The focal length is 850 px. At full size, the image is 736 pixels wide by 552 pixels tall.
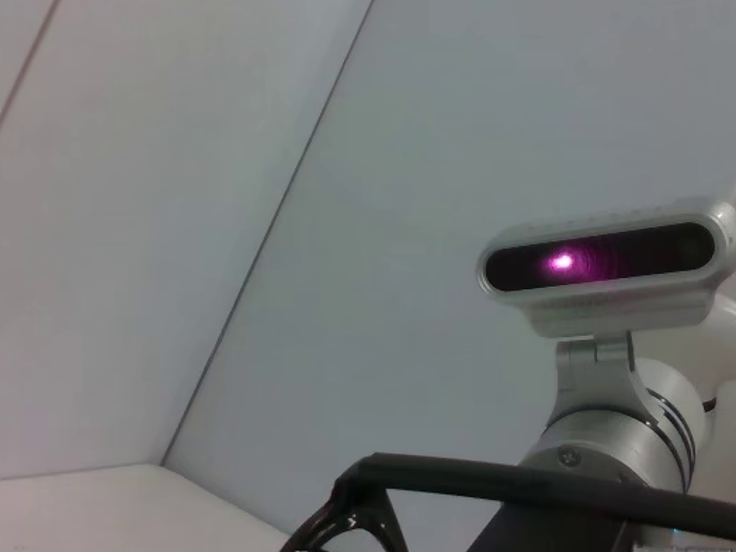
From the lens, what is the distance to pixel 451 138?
805 millimetres

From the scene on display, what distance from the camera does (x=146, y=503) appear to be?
704 millimetres

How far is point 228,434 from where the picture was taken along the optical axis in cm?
82.2

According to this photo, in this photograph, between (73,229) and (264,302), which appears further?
(264,302)

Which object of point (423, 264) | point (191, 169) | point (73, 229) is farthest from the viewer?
point (423, 264)

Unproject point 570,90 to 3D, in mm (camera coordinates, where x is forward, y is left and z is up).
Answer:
(779, -184, 169)

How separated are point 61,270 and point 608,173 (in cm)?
46.5

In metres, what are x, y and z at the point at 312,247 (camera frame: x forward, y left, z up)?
(0.831, 0.054, 0.027)

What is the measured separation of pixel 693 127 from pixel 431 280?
26.4cm

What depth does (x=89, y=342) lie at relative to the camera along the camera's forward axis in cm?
64.5

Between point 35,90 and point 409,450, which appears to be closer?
point 35,90

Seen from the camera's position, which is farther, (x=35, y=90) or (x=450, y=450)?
(x=450, y=450)

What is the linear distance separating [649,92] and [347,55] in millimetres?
293

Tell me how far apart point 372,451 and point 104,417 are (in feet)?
0.78

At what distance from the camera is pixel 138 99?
58.6 cm

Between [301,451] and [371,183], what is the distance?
264mm

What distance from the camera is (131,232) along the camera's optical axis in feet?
2.10

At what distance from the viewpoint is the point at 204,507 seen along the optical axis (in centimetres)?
75.7

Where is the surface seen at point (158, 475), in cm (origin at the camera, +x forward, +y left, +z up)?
(78.5, 19.1, -18.2)

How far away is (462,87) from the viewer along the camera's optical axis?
0.81 meters

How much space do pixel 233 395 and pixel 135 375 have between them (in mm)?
125

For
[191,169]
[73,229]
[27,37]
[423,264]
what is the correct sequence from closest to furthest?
[27,37] → [73,229] → [191,169] → [423,264]

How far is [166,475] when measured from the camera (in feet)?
2.61
